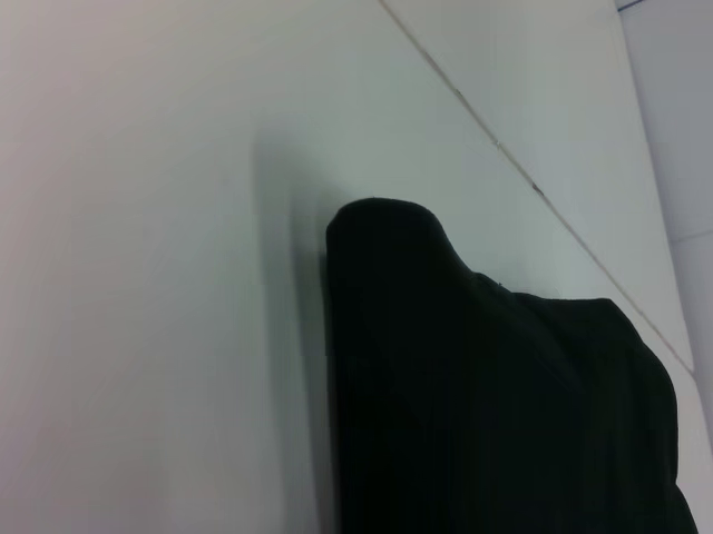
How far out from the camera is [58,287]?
138 millimetres

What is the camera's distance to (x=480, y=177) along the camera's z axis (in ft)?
1.192

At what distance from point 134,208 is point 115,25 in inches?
1.93

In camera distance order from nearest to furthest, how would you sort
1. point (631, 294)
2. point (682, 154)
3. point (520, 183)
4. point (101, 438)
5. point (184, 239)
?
point (101, 438), point (184, 239), point (520, 183), point (631, 294), point (682, 154)

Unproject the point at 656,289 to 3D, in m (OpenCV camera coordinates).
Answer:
(0.312, 0.019, 0.693)

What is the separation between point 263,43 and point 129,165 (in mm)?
83

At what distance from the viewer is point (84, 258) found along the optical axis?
0.145 meters

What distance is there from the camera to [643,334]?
591 mm

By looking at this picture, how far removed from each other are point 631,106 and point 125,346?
833 millimetres

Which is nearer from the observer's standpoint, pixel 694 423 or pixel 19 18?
pixel 19 18

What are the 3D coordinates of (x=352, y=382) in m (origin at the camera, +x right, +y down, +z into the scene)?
(0.001, 0.033, 0.201)

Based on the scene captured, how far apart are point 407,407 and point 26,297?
0.347 feet

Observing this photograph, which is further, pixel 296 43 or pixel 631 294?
pixel 631 294

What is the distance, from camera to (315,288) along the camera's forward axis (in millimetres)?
212

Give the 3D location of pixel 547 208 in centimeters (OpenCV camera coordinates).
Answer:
(13.2, -4.2, 45.4)

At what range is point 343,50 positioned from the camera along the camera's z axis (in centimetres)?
27.1

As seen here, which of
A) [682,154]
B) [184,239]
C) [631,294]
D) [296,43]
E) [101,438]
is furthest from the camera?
[682,154]

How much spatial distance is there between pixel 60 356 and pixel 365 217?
0.100 meters

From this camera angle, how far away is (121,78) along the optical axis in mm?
168

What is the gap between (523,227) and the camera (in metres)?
0.401

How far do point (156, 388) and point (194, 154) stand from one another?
65 mm

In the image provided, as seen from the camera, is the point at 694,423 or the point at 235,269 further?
the point at 694,423

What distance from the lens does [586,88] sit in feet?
2.132
